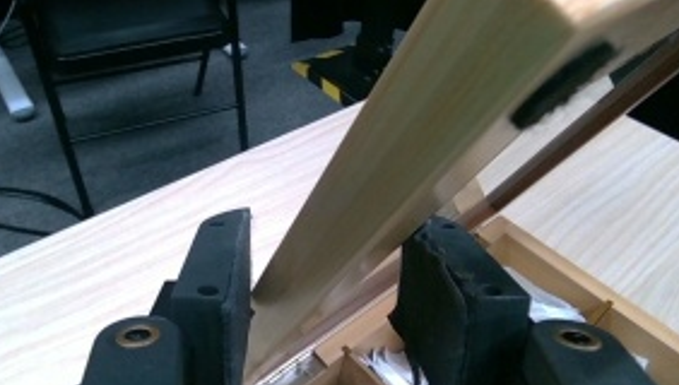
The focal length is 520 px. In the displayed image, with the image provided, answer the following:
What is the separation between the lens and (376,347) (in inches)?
10.89

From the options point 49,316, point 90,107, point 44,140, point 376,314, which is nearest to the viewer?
point 376,314

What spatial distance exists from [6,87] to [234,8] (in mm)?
833

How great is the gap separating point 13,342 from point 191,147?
47.36 inches

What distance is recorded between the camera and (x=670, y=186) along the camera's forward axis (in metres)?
0.515

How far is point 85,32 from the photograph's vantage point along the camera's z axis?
1036mm

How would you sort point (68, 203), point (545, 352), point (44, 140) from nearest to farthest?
1. point (545, 352)
2. point (68, 203)
3. point (44, 140)

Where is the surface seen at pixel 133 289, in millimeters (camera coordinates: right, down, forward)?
(-146, 69, 354)

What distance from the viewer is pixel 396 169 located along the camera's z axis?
69mm

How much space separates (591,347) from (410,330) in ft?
0.106

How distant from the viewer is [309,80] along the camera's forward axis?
5.797 feet

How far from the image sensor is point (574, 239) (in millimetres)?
448

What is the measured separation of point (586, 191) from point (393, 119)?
481mm

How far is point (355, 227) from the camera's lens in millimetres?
80

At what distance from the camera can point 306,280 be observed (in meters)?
0.095

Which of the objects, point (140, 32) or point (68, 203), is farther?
point (68, 203)

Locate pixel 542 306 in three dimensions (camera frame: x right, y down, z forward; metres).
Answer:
(0.110, 0.063, 0.294)

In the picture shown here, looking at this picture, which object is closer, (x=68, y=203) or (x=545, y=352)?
(x=545, y=352)

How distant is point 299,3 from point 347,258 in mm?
1741

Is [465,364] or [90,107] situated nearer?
[465,364]

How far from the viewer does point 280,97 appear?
1.676 metres

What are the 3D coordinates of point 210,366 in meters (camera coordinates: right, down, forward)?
(-0.019, 0.026, 0.073)

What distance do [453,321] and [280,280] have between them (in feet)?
0.123
